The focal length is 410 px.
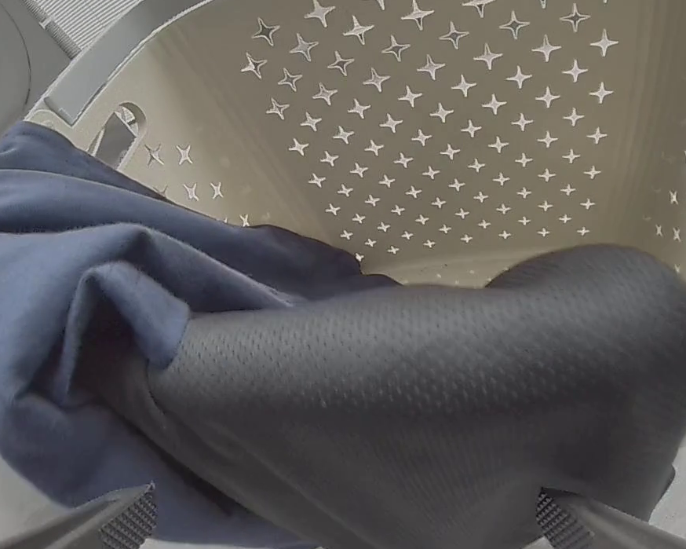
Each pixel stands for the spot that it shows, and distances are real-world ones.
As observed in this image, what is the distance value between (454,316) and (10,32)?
0.478 meters

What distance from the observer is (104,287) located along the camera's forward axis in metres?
0.078

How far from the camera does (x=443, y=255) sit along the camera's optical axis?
44.0cm

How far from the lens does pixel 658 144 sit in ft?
0.803

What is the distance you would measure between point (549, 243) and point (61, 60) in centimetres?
55.4

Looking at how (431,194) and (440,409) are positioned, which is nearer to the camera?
(440,409)

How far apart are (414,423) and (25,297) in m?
0.082

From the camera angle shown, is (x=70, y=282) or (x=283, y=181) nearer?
(x=70, y=282)

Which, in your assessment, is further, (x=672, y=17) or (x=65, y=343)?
(x=672, y=17)

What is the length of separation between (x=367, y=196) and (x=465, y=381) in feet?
1.058

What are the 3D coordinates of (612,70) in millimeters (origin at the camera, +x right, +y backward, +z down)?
(183, -230, -139)

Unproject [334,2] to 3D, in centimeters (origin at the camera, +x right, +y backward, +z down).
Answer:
(-0.5, -23.0, -17.2)

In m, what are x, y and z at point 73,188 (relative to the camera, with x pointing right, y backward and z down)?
(-0.116, -0.154, -0.038)

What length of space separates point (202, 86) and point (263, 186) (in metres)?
0.098

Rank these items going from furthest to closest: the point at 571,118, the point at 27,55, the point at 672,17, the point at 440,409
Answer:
the point at 27,55 > the point at 571,118 > the point at 672,17 > the point at 440,409

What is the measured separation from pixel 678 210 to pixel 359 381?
30.8cm

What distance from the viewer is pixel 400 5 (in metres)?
0.227

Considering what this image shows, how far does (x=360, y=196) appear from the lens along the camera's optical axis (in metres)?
0.377

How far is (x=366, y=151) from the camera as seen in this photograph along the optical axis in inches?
13.02

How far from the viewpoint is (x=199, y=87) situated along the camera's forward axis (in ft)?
0.874

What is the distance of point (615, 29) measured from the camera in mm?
207

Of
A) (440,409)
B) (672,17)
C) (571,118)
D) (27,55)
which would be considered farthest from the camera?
(27,55)

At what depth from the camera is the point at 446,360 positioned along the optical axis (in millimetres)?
68
